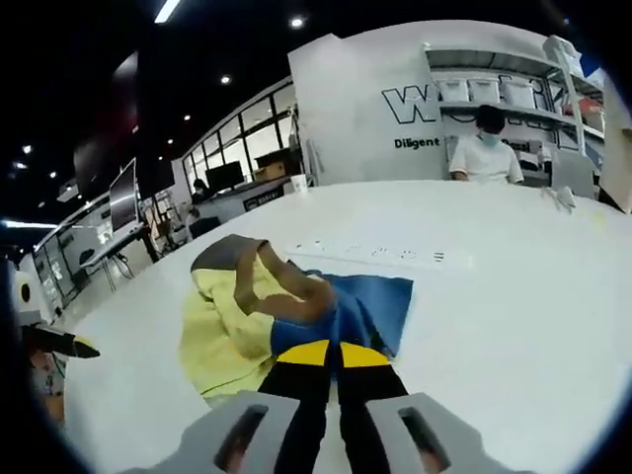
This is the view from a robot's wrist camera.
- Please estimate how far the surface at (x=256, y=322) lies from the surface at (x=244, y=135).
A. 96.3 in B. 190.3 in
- B
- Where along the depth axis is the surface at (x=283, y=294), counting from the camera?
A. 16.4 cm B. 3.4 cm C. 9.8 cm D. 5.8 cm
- A
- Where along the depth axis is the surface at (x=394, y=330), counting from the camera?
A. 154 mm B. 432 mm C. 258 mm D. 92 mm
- A
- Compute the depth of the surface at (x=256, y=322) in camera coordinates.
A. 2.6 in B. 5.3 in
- B
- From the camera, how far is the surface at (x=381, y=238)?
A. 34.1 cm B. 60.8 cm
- A
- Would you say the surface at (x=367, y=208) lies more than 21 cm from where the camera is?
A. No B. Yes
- B
